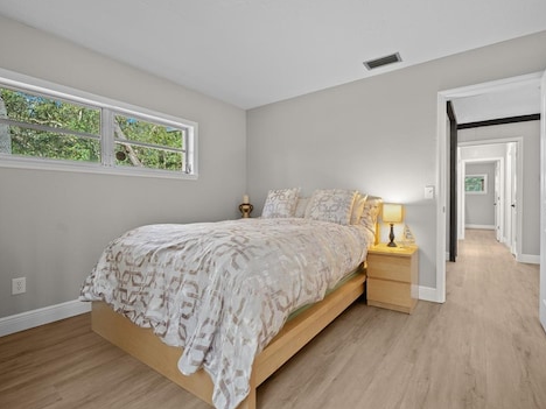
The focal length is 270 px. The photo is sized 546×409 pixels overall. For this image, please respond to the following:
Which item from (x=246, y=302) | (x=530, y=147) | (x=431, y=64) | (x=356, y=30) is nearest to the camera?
(x=246, y=302)

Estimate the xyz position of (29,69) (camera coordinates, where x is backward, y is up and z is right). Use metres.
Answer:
(-2.44, 1.12, -1.98)

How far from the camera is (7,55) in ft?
7.68

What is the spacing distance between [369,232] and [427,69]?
1.80 metres

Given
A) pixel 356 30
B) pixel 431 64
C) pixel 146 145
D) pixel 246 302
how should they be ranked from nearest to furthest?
pixel 246 302
pixel 356 30
pixel 431 64
pixel 146 145

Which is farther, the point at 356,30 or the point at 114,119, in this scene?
the point at 114,119

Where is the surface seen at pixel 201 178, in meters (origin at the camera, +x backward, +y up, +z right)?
(-3.74, 0.35, -0.92)

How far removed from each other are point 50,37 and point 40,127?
2.56ft

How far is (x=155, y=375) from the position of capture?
1710 millimetres

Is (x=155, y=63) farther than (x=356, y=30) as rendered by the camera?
Yes

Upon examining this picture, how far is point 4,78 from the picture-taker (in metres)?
2.33

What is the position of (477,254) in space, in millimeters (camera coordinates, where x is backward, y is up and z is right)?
(-4640, -917, 3770)

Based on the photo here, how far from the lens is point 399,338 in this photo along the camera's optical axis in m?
1.96

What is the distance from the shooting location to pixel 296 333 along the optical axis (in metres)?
1.63

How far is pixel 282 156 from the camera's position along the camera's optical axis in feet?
12.9

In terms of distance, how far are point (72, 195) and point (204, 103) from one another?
1.94 m

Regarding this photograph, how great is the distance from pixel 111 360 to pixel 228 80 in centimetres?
294

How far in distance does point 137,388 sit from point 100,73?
9.09ft

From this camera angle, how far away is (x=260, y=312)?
1287mm

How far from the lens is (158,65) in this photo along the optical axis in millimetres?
3016

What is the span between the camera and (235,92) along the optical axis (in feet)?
12.1

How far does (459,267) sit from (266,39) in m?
4.00

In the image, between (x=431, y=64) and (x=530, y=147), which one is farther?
(x=530, y=147)
